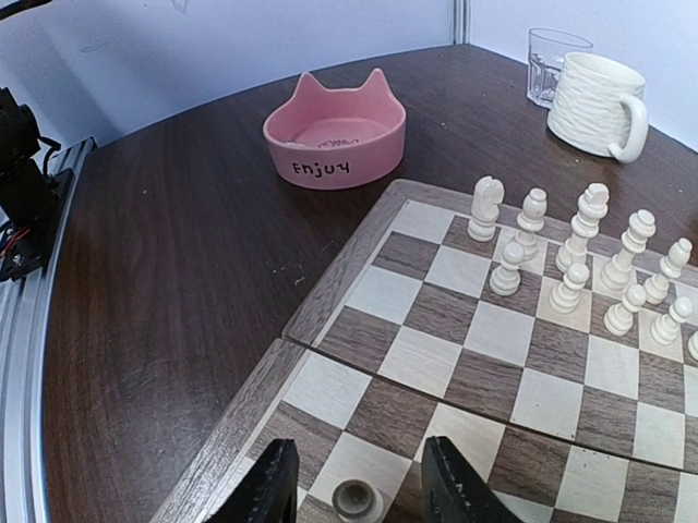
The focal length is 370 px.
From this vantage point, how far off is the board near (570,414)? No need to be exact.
13 centimetres
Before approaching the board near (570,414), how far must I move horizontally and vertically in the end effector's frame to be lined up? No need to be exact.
Right by 9 centimetres, down by 3 centimetres
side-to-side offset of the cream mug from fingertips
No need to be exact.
Right by 23 centimetres
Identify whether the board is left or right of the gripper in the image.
Right
